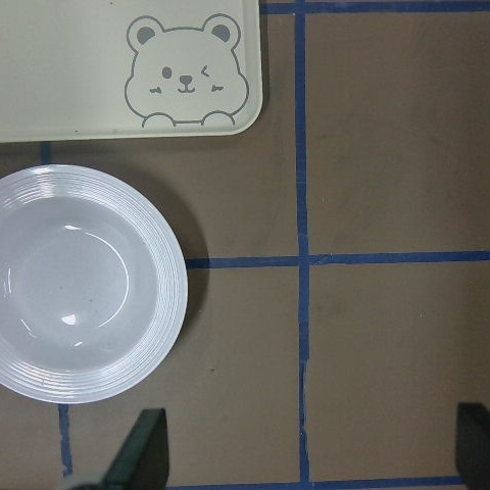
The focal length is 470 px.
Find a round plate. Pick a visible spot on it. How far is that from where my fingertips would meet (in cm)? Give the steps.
Where the fingertips would meet: at (309, 419), depth ≈ 16.0 cm
Round plate: at (65, 280), depth ≈ 45.6 cm
Ahead = object depth − fingertip depth = 45.6 − 16.0 = 29.6 cm
Right of the fingertips ≈ -21.6 cm
Down from the fingertips ≈ -2.3 cm
Straight-line distance = √(ahead² + right² + down²) = √(29.6² + (-21.6)² + (-2.3)²) = 36.7 cm
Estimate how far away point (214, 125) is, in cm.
44.7
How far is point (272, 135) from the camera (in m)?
0.45
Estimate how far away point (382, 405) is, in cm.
48.7
